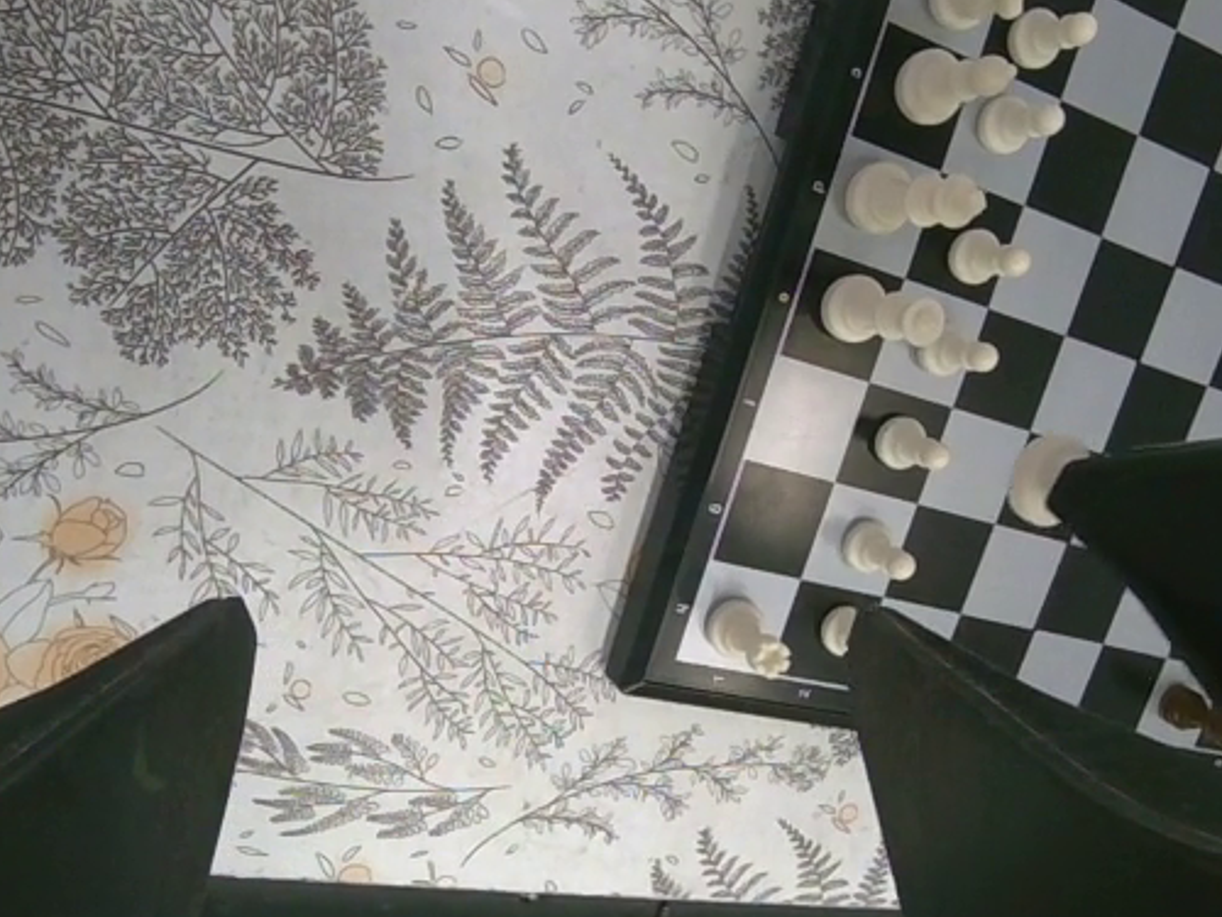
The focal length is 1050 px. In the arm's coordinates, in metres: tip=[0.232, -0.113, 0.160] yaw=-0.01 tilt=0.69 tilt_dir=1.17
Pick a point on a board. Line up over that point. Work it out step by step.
Board: pixel (1193, 226)
Going straight down, the gripper lands at: (394, 433)
Offset right in the image ≈ 0.252 m
Offset up in the image ≈ 0.060 m
Image right, in the arm's axes = (cos(yaw), sin(yaw)) = (cos(-0.01), sin(-0.01)) = (1.000, -0.010)
Image up, in the arm's axes = (-sin(yaw), cos(yaw)) = (0.010, 1.000)
Move = offset right × image right + offset up × image up = 0.252 × (1.000, -0.010) + 0.060 × (0.010, 1.000) = (0.253, 0.057) m
Target = tip + move = (0.232, -0.113) + (0.253, 0.057) = (0.485, -0.056) m
Length of the move = √(0.253² + 0.057²) = 0.259 m
Lined up already (within 0.02 m)? 0.259 ≥ 0.02, so no
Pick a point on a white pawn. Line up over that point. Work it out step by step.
White pawn: pixel (1015, 118)
Going straight down, the gripper lands at: (394, 433)
Offset right in the image ≈ 0.171 m
Offset up in the image ≈ 0.088 m
Image right, in the arm's axes = (cos(yaw), sin(yaw)) = (cos(-0.01), sin(-0.01)) = (1.000, -0.010)
Image up, in the arm's axes = (-sin(yaw), cos(yaw)) = (0.010, 1.000)
Move = offset right × image right + offset up × image up = 0.171 × (1.000, -0.010) + 0.088 × (0.010, 1.000) = (0.172, 0.086) m
Target = tip + move = (0.232, -0.113) + (0.172, 0.086) = (0.404, -0.027) m
Length of the move = √(0.172² + 0.086²) = 0.192 m
Lined up already (within 0.02 m)? 0.192 ≥ 0.02, so no
